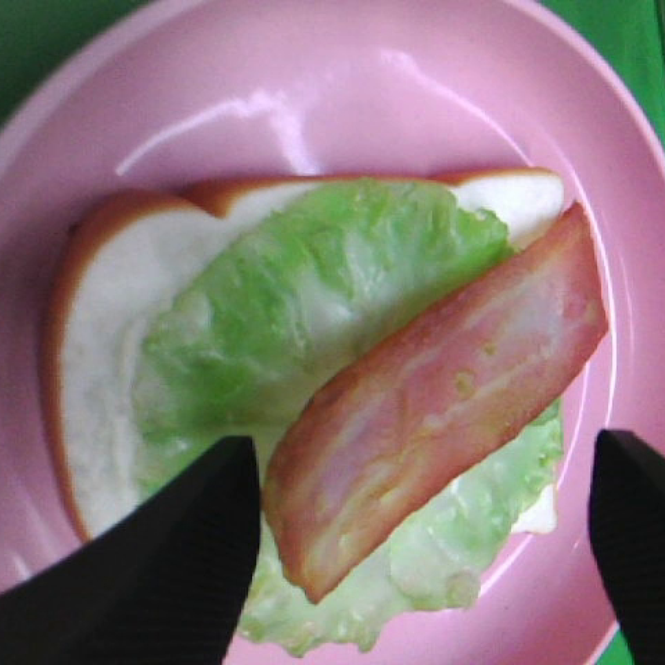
### Reply with right or left: which side of the green lettuce leaf at x=344, y=266 is the plate at x=198, y=89 on in the image?
Left.

### Quick check: is the hand left or right of the white bread slice at x=137, y=250 in the frame?
Right.

### To be placed on the white bread slice at x=137, y=250, does the bacon strip at x=448, y=388 have to go down or up in the frame?
Up.

### Which is it in the photo: is the white bread slice at x=137, y=250 up or down from the plate at x=198, y=89?
Down.

### which way does the bacon strip at x=448, y=388 need to move to get to the green lettuce leaf at x=344, y=266? left or right?
Left.

### Starting from the green lettuce leaf at x=344, y=266, which way in the image do you go to reach the bacon strip at x=448, y=388: up or down?
Down.

